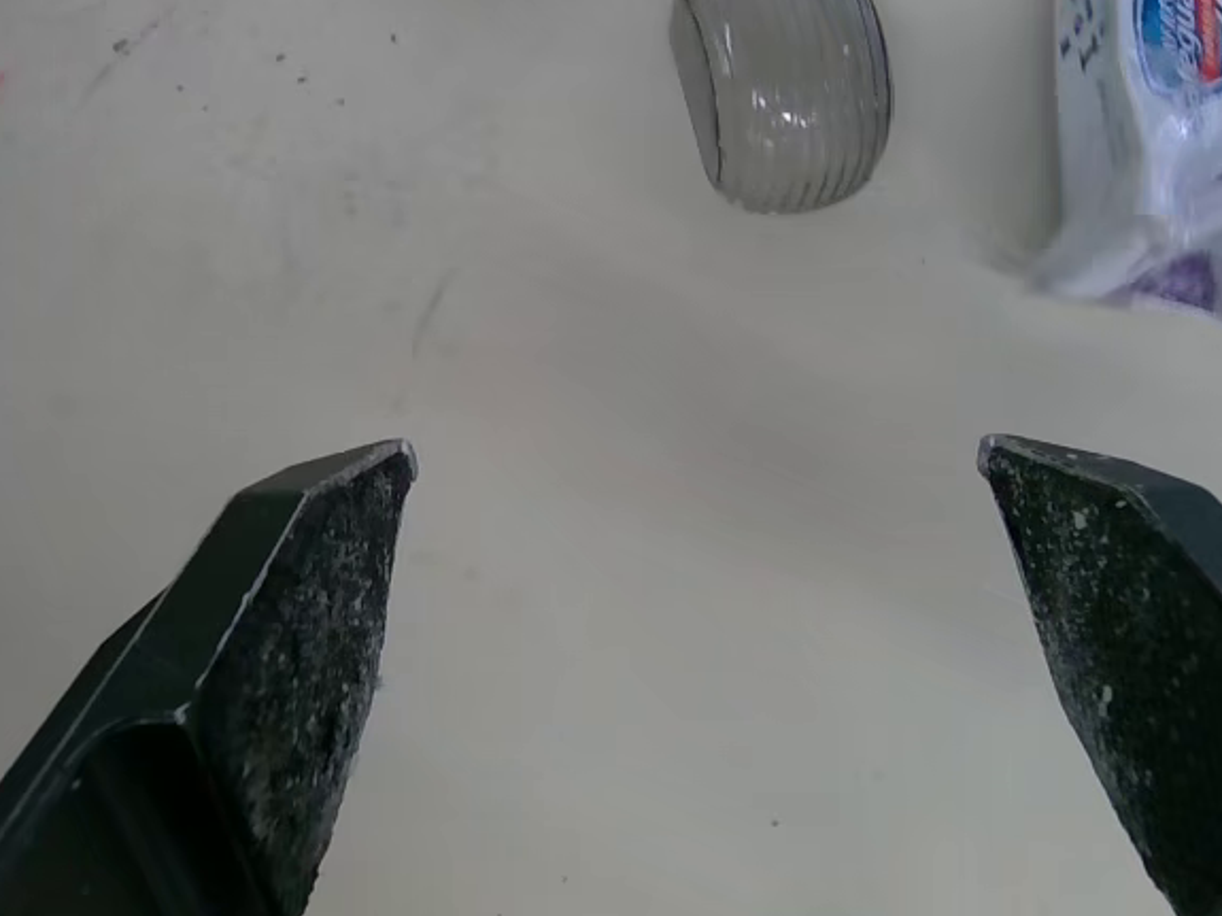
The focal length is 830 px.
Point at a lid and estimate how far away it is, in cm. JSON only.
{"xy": [783, 69], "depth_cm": 17.7}
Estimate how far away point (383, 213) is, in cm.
19.0
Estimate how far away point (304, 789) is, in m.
0.07
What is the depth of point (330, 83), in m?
0.20
